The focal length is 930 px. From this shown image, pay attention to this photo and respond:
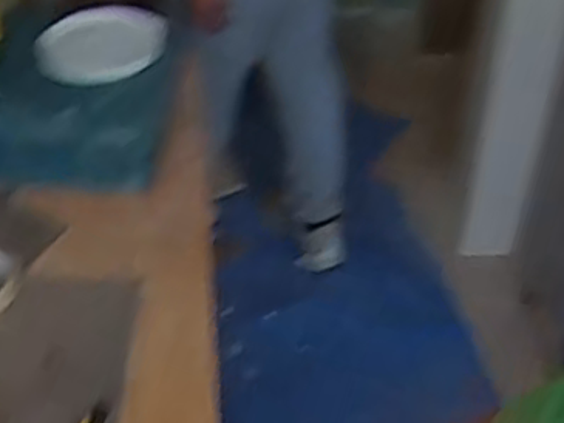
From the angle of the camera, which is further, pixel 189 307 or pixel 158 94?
pixel 158 94

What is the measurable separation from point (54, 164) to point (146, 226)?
6.71 inches

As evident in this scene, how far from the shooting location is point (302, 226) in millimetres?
2097

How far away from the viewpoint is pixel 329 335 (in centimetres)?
190.5

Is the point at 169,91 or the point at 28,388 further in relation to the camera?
the point at 169,91

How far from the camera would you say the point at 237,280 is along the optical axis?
211.4cm

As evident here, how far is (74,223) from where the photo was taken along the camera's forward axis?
4.100 ft

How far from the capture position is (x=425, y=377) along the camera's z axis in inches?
75.04

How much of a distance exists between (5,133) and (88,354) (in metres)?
0.351

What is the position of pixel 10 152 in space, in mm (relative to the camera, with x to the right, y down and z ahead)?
(-384, -83, 1294)

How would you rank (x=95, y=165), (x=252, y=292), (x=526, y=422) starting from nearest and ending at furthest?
(x=526, y=422), (x=95, y=165), (x=252, y=292)

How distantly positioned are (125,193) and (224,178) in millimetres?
960

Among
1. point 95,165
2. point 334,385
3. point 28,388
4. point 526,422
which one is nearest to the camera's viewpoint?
point 526,422

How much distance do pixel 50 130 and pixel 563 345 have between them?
3.250ft

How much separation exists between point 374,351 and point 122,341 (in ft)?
2.775

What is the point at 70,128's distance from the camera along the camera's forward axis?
129.0 cm

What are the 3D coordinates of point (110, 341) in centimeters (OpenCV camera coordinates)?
(-21.1, 16.0, 114.8)

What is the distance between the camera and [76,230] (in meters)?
1.213

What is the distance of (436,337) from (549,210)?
24.77 inches

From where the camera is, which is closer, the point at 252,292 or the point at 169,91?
the point at 169,91

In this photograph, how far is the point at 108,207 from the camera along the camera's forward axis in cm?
127.6

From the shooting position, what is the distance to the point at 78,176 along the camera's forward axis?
132.5cm

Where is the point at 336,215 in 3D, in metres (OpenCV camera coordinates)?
(0.122, 0.008, 2.135)
